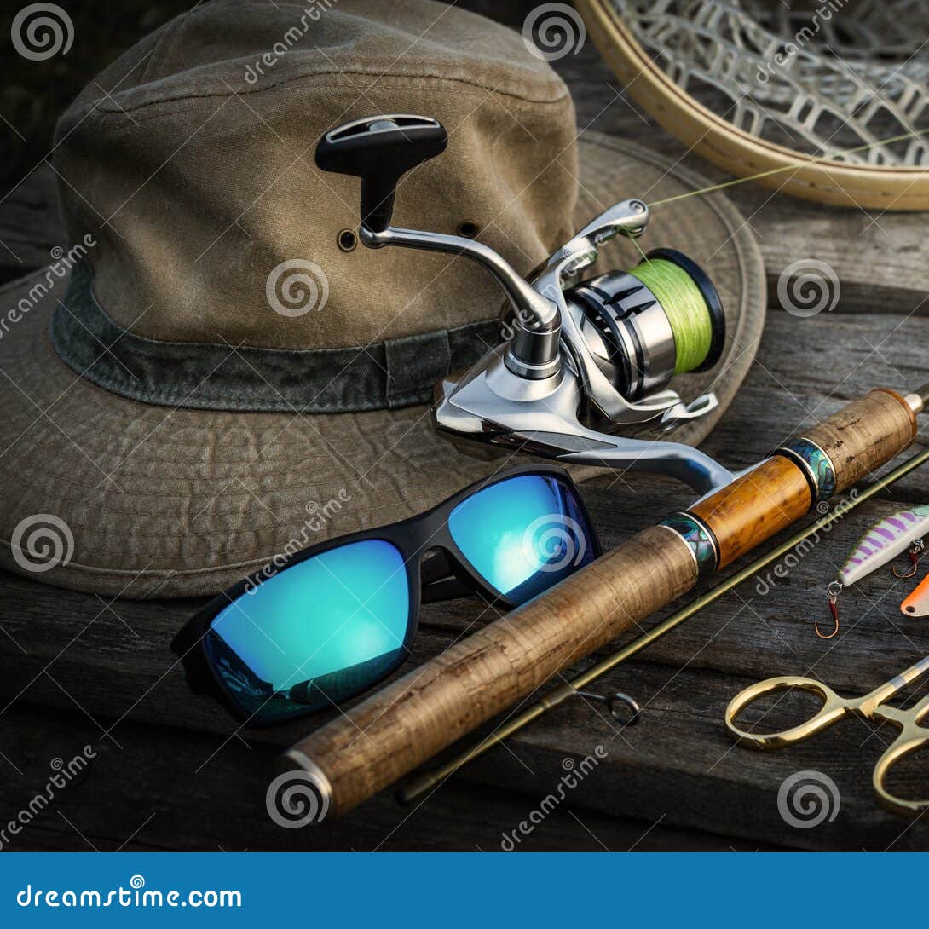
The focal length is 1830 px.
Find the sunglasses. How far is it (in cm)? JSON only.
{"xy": [379, 595], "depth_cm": 51.7}
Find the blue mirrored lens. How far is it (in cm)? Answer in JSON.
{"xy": [313, 631], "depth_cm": 50.8}
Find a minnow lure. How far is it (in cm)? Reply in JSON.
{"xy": [891, 547], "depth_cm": 56.3}
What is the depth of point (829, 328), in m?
0.685
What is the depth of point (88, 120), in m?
0.553
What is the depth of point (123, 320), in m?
0.568
